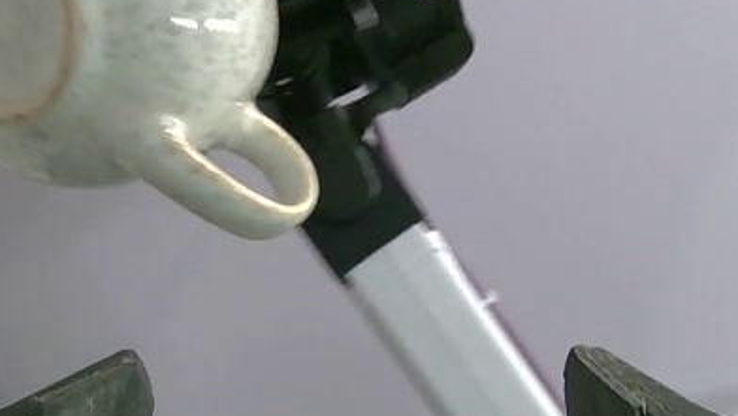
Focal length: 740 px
Determine the left-right offset of the mug from the fingertips. (Unit: inches) Tell me briefly. Answer: Just about 2.5 inches left.
By how much should the gripper move forward to bring its tips level with the mug? (Unit: inches) Tell me briefly. Answer: Around 2.9 inches to go.
